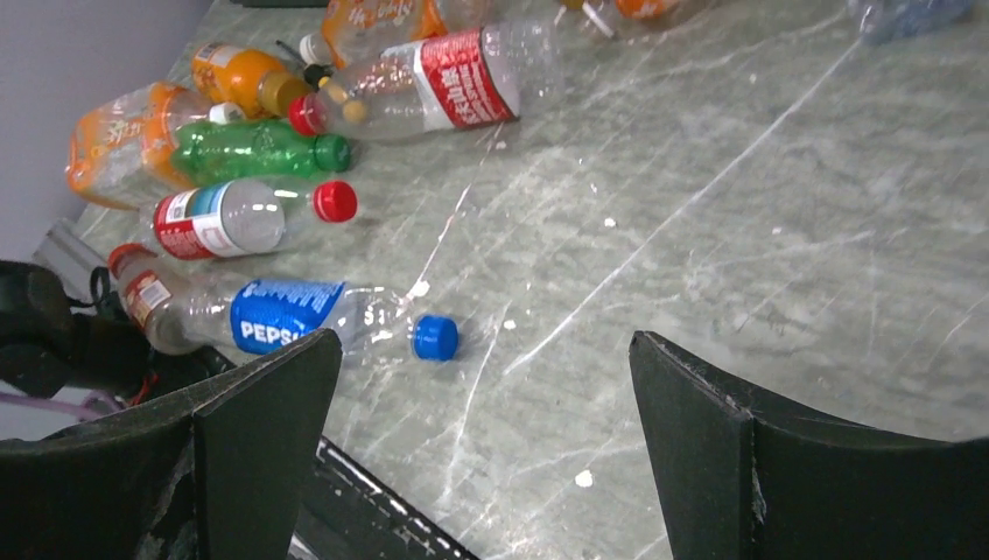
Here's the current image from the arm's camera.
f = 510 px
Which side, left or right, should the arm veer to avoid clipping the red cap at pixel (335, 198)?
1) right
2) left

1

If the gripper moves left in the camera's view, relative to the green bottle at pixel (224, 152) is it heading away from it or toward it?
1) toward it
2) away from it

1

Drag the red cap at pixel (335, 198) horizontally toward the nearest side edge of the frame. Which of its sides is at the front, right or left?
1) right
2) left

2

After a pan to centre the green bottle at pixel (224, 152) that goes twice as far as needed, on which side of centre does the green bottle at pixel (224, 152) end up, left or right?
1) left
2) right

2

